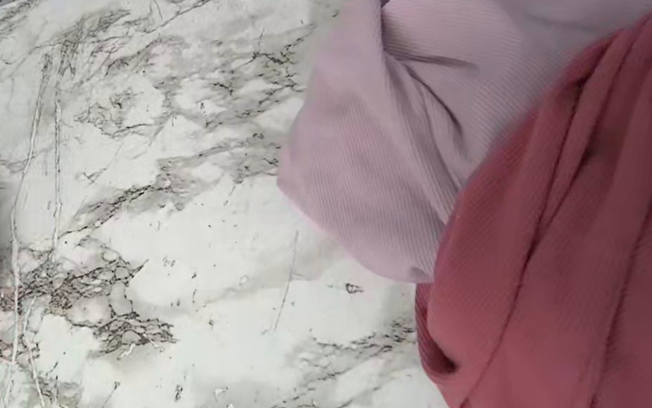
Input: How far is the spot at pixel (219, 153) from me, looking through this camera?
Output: 36.2 cm.
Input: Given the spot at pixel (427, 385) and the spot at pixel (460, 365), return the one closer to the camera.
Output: The spot at pixel (460, 365).
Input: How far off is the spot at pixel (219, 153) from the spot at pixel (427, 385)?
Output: 17.9 cm.
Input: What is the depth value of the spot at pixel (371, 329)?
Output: 29.1 cm.
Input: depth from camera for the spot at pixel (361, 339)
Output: 29.1 cm.
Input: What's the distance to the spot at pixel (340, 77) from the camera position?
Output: 28.8 cm.
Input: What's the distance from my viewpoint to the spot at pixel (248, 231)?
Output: 33.4 cm.
